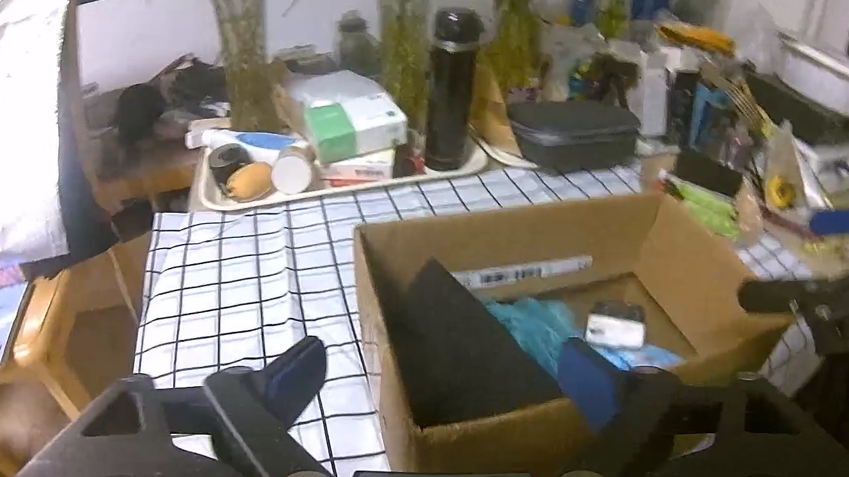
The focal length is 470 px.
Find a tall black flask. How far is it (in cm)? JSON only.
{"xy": [455, 25], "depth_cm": 57.5}
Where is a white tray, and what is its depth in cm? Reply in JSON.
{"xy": [212, 201], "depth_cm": 59.1}
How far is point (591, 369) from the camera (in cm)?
11.1
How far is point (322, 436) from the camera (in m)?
0.35
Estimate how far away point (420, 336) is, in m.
0.29
